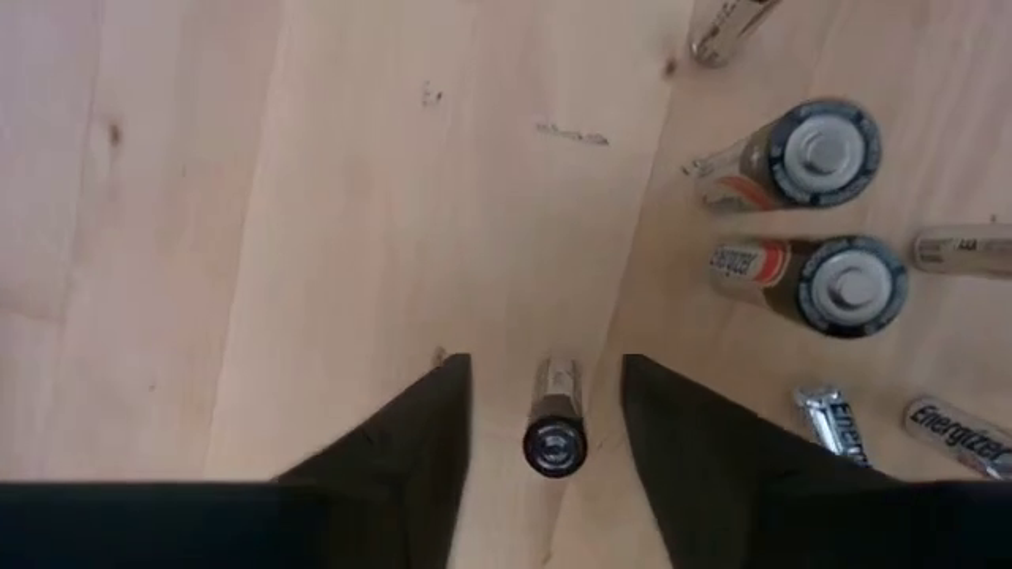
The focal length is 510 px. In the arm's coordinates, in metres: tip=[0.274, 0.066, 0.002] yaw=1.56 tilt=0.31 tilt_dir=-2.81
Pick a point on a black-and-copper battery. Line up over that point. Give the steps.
Black-and-copper battery: at (718, 37)
Spot straight below the gripper: (557, 379)
Gap right in the picture ≈ 0.032 m
Gap up in the picture ≈ 0.069 m
Picture right, in the arm's axes = (cos(yaw), sin(yaw)) = (cos(1.56), sin(1.56)) = (0.011, 1.000)
Picture up, in the arm's axes = (-sin(yaw), cos(yaw)) = (-1.000, 0.011)
Move = gap right * picture right + gap up * picture up = 0.032 * (0.011, 1.000) + 0.069 * (-1.000, 0.011) = (-0.069, 0.033) m
Target = tip + move = (0.274, 0.066) + (-0.069, 0.033) = (0.205, 0.099) m
Distance to move = sqrt((-0.069)^2 + 0.033^2) = 0.076 m
Lined up already (within 0.02 m)? 0.076 >= 0.02, so no
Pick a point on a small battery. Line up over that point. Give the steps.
Small battery: at (974, 443)
Spot straight below the gripper: (557, 379)
Gap right in the picture ≈ 0.080 m
Gap up in the picture ≈ -0.010 m
Picture right, in the arm's axes = (cos(yaw), sin(yaw)) = (cos(1.56), sin(1.56)) = (0.011, 1.000)
Picture up, in the arm's axes = (-sin(yaw), cos(yaw)) = (-1.000, 0.011)
Move = gap right * picture right + gap up * picture up = 0.080 * (0.011, 1.000) + (-0.010) * (-1.000, 0.011) = (0.011, 0.080) m
Target = tip + move = (0.274, 0.066) + (0.011, 0.080) = (0.285, 0.146) m
Distance to move = sqrt(0.011^2 + 0.080^2) = 0.081 m
Lined up already (within 0.02 m)? 0.081 >= 0.02, so no
